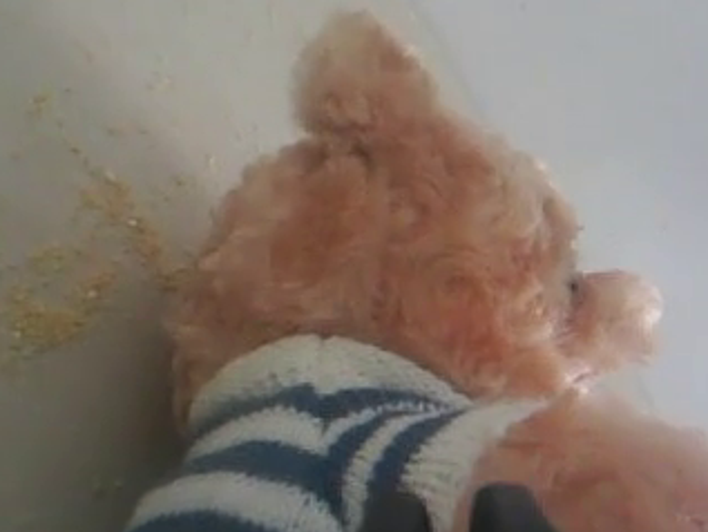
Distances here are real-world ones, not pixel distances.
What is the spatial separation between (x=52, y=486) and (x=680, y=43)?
0.37 metres

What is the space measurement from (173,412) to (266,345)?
0.07 meters

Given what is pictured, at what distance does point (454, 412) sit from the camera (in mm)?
195

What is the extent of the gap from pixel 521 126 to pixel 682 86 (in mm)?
85

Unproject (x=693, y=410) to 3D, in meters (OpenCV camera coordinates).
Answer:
(0.225, 0.095, 0.710)

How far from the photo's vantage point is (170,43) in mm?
342

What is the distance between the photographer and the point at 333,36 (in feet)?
0.84

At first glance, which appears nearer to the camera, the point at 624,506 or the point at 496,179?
the point at 624,506

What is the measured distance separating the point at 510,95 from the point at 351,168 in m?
0.33

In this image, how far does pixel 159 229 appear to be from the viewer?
31.4 centimetres

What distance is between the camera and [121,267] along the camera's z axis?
0.29 m

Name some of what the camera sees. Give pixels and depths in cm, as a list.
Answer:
- teddy bear (416,264): 23.5 cm

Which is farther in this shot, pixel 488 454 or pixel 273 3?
pixel 273 3

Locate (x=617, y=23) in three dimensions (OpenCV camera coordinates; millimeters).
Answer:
(123, -113, 510)

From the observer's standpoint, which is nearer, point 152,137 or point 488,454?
point 488,454

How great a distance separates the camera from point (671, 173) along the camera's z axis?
1.891 feet

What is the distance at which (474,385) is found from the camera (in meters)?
0.23

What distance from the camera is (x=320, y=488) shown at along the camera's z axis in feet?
0.64
